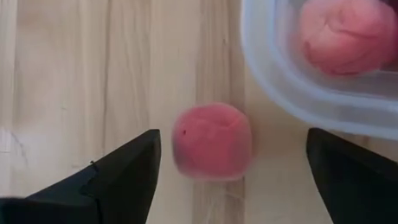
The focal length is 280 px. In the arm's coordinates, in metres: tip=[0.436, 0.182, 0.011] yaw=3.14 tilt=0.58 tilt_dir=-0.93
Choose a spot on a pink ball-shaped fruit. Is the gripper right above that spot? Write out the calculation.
Pink ball-shaped fruit: at (213, 141)
Spot straight below the gripper: (232, 139)
Offset right in the picture ≈ -0.005 m
Offset up in the picture ≈ 0.000 m
Picture right, in the arm's axes = (cos(yaw), sin(yaw)) = (cos(3.14), sin(3.14)) = (-1.000, 0.002)
Picture up, in the arm's axes = (-sin(yaw), cos(yaw)) = (-0.002, -1.000)
Move = offset right × picture right + offset up × picture up = -0.005 × (-1.000, 0.002) + 0.000 × (-0.002, -1.000) = (0.005, 0.000) m
New position = tip + move = (0.436, 0.182) + (0.005, 0.000) = (0.441, 0.182) m
Distance to move = √(0.005² + 0.000²) = 0.005 m
Lined up (within 0.02 m)? 0.005 < 0.02, so yes
